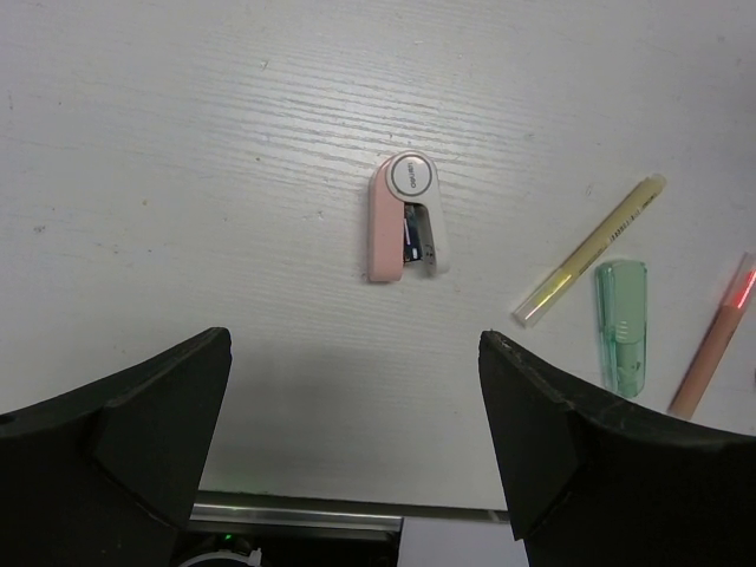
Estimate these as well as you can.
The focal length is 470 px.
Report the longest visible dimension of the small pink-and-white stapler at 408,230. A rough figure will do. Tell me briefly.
Probably 55 millimeters.

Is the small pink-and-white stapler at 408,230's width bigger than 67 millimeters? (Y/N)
N

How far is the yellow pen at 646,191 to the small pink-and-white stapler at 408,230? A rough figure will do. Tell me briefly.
Around 148 millimeters, point to point.

